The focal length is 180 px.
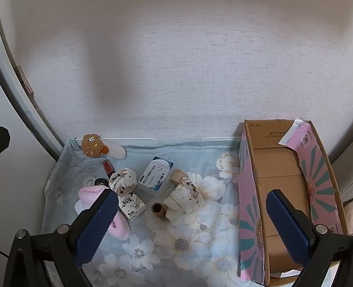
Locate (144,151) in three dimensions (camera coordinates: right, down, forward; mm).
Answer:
(-82, 21, 452)

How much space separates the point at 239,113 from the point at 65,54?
386 millimetres

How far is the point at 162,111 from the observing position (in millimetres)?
374

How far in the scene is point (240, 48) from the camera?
259mm

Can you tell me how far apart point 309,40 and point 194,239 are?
17.33 inches

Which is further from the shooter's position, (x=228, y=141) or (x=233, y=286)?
(x=228, y=141)

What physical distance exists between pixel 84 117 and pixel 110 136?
84 mm

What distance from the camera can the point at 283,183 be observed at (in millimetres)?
333

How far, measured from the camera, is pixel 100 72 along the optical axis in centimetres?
30.4

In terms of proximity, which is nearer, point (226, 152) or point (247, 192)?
point (247, 192)

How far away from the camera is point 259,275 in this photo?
6.84 inches

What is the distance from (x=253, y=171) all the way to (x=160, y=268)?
0.247m

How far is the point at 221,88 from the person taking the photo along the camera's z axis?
32.1 centimetres

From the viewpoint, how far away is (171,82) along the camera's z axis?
12.81 inches

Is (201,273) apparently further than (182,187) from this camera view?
No

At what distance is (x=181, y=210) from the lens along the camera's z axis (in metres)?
0.341

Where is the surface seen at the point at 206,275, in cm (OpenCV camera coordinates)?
(5.0, 23.8, 25.0)

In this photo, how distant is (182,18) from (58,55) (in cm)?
25.8

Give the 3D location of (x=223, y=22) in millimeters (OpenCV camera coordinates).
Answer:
(74, -197, 231)

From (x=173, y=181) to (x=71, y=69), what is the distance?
327 millimetres

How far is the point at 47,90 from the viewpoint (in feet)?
1.100
